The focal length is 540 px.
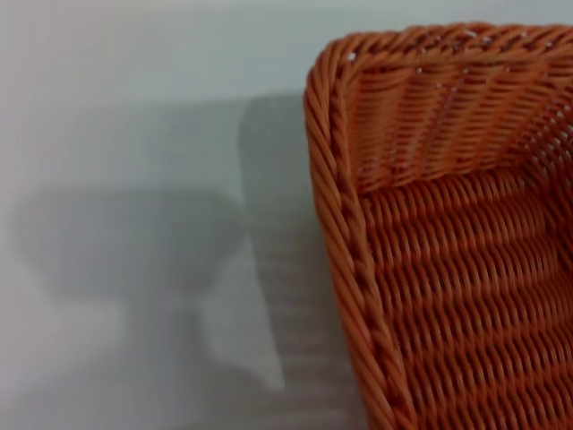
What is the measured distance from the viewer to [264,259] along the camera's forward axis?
1.162 feet

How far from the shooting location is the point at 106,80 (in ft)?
1.232

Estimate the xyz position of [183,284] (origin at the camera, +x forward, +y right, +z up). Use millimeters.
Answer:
(336, -60, -41)

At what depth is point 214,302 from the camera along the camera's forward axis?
1.104 ft

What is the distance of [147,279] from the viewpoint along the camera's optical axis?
33.2 cm

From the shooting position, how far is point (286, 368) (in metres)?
0.333

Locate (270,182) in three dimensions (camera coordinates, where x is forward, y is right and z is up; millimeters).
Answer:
(376, -7, 24)

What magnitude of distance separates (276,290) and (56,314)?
0.426ft

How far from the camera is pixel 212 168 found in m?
0.369

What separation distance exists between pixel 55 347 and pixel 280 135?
0.200 m

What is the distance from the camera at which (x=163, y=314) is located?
0.327 m

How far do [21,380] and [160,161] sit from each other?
0.153 meters

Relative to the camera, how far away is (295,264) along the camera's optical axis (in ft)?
1.173

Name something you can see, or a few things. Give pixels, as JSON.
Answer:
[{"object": "orange basket", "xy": [448, 224]}]

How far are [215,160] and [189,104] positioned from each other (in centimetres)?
4.7
